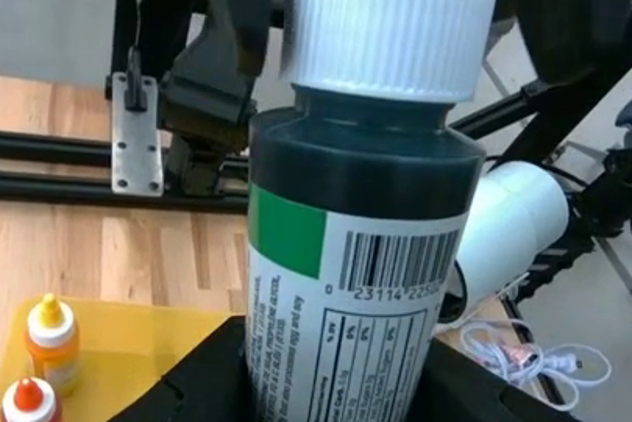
1. wrist cam says up or down from the gripper axis for the dark green food coloring bottle seen at 351,280?
up
